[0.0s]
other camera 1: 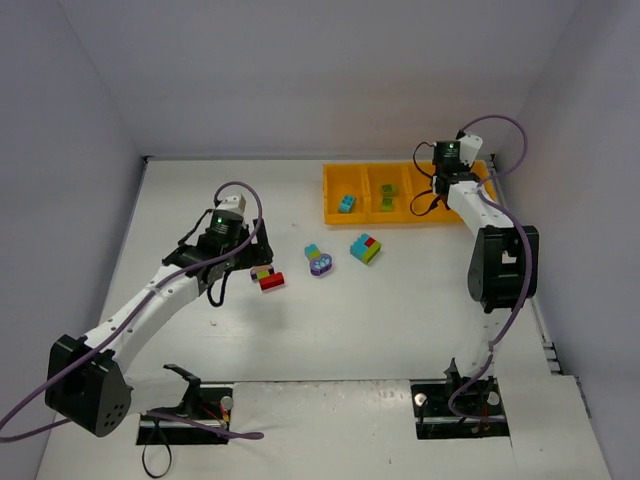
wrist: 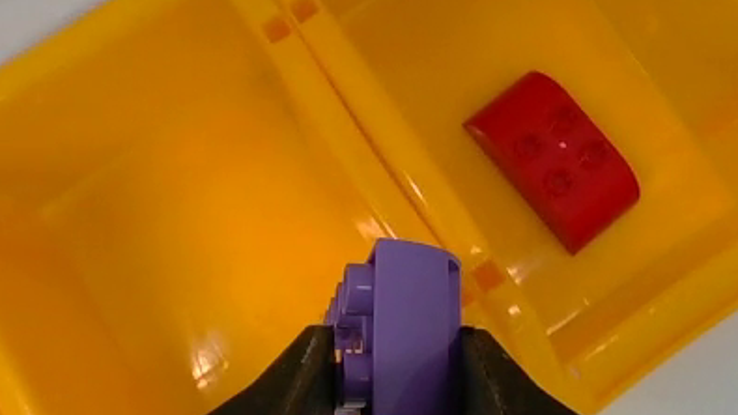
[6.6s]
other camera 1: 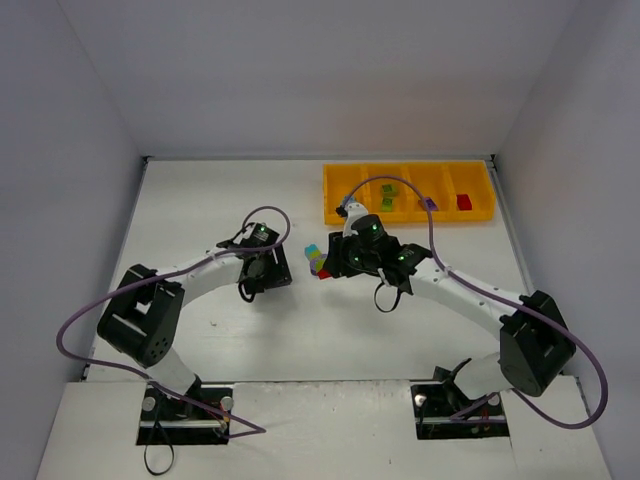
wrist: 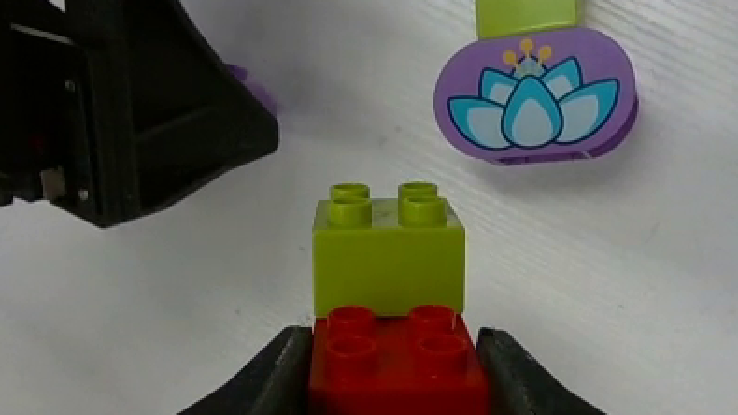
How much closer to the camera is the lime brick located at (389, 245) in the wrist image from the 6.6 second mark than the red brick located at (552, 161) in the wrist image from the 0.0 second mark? 10.2 centimetres
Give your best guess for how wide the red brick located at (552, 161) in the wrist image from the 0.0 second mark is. 3.4 centimetres
